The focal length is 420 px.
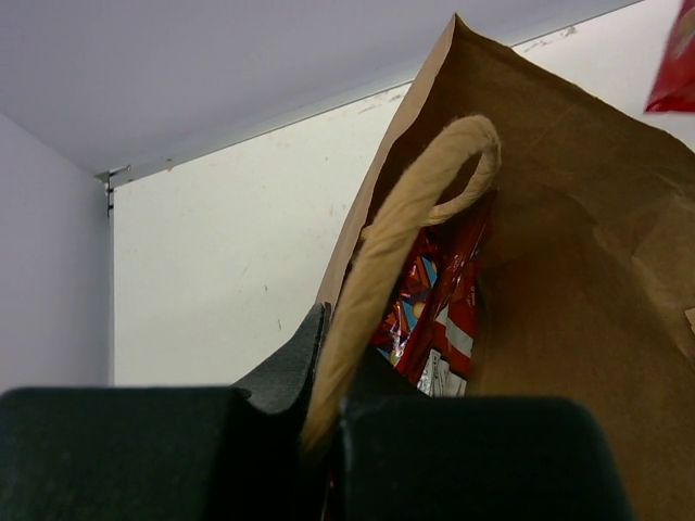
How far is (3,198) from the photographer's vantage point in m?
0.470

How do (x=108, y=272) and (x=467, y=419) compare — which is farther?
(x=108, y=272)

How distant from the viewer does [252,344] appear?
47.2 centimetres

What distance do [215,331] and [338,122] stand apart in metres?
0.308

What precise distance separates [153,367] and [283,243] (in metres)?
0.209

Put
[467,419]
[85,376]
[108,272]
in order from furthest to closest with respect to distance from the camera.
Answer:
[108,272] → [85,376] → [467,419]

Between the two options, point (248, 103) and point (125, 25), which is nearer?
point (125, 25)

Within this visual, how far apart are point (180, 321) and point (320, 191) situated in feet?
0.756

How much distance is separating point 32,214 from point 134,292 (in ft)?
0.478

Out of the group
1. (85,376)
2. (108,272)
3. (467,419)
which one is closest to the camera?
(467,419)

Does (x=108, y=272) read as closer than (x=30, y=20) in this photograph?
No

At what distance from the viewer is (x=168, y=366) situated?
19.11 inches

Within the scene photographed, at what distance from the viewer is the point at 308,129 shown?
0.566 metres

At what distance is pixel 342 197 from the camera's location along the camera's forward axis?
20.29 inches

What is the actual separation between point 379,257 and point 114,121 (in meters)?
0.606

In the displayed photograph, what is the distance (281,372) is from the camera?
0.082m

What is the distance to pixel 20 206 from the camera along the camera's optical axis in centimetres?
48.6

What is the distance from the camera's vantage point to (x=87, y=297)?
0.535 m

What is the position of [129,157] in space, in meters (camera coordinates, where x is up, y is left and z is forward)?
(0.154, 0.327, 0.611)

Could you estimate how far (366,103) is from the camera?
559 mm

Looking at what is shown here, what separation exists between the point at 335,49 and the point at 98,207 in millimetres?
401

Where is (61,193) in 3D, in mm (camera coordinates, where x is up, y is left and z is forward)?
(93, 387, 553)

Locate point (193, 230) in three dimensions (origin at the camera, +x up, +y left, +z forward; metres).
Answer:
(0.043, 0.208, 0.547)
